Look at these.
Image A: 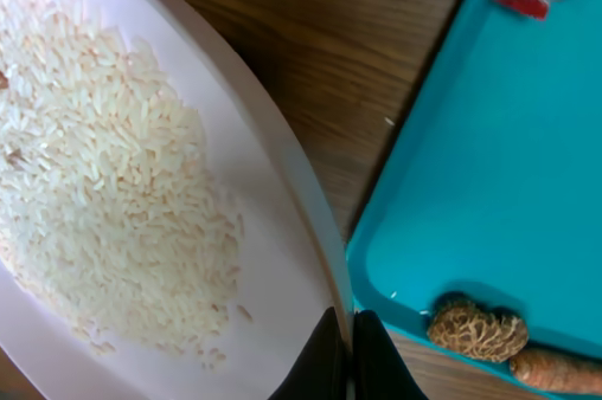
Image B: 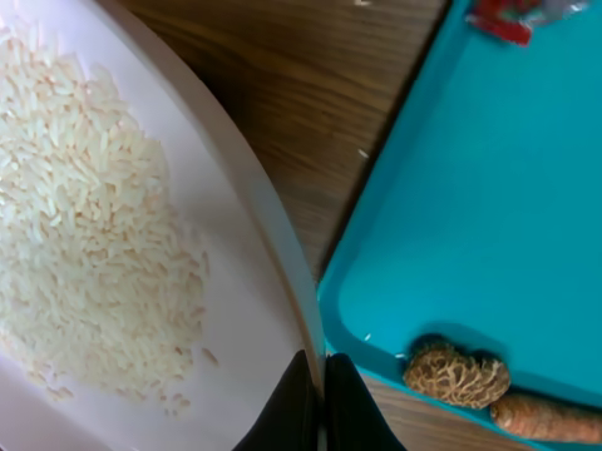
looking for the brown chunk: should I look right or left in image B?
right
